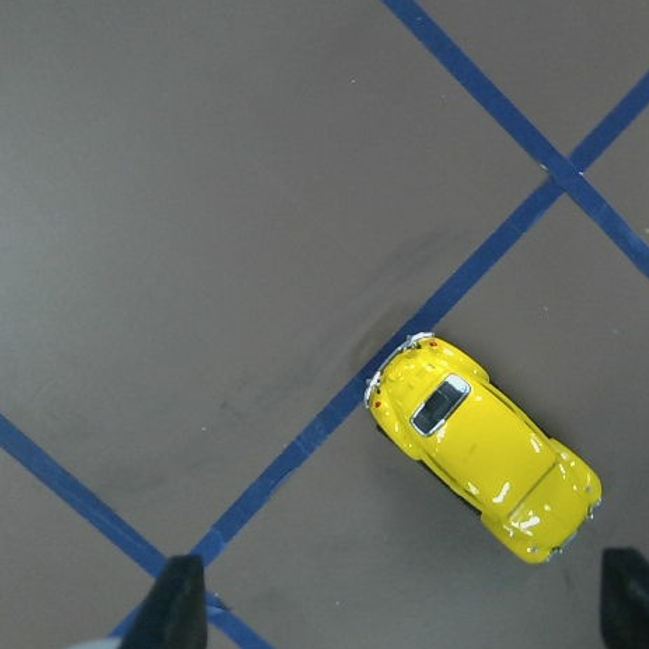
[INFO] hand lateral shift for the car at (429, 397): 18 millimeters to the right
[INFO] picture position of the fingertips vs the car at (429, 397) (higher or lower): lower
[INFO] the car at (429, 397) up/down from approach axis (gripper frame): 25 millimeters up
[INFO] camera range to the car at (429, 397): 249 millimeters
